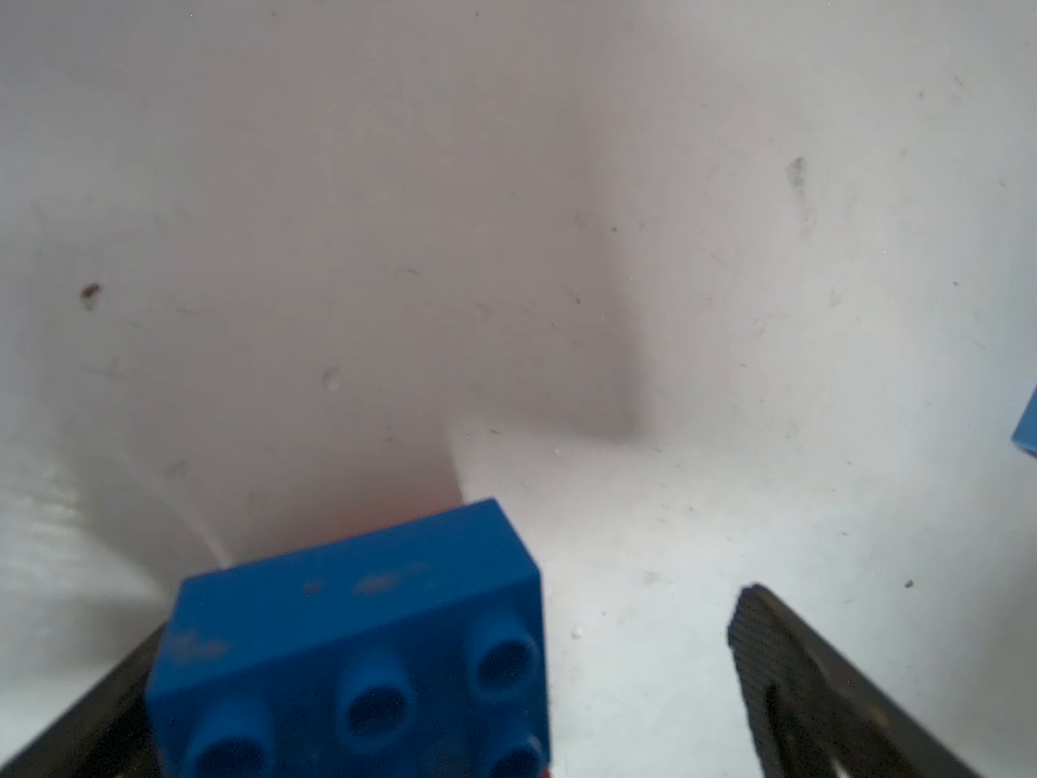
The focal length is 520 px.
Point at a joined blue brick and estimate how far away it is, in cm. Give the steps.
Position in the image: (417, 633)
Edges: (155, 665), (543, 643)
Apparent span = √((543 - 155)² + (665 - 643)²) = 389 px
Physical span ≈ 4.9 cm
Depth = focal length × physical span / apparent span = 520 × 4.9 / 389 = 6.6 cm
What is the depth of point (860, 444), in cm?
14.3
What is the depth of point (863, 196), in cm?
12.4
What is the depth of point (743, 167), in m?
0.112
